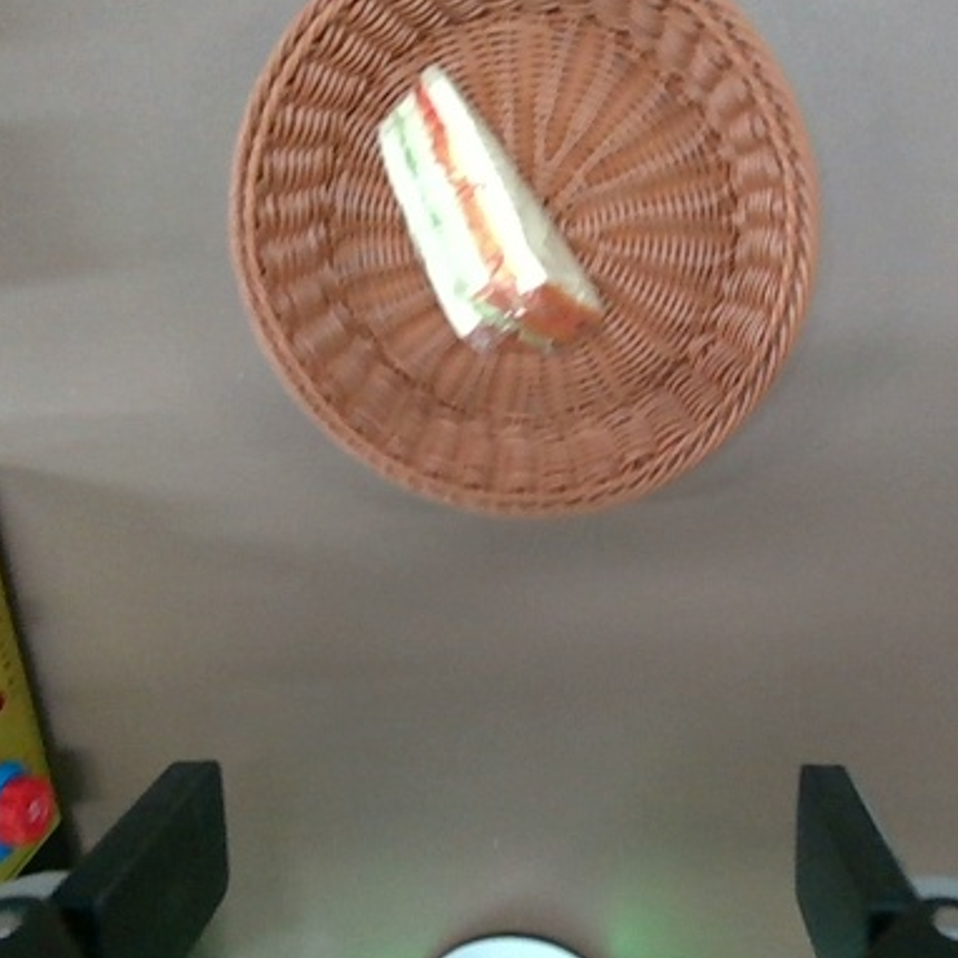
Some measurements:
Prompt: Which way do you shift the gripper sideways to widen the gap between it and the triangular white-bread sandwich at (502, 272)? Answer in JSON.
Response: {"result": "right"}

Prompt: Based on the image, should the gripper go left or right to approach the reddish-brown wicker basket at (638, 101)? Answer in JSON.
Response: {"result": "right"}

Prompt: Relative to where the reddish-brown wicker basket at (638, 101) is in the frame, is the triangular white-bread sandwich at (502, 272) up or down? Answer in JSON.
Response: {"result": "down"}

Prompt: Hey, if I nudge the gripper 50 centimetres forward, are the fingertips going to end up past the triangular white-bread sandwich at (502, 272)? Answer in JSON.
Response: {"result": true}

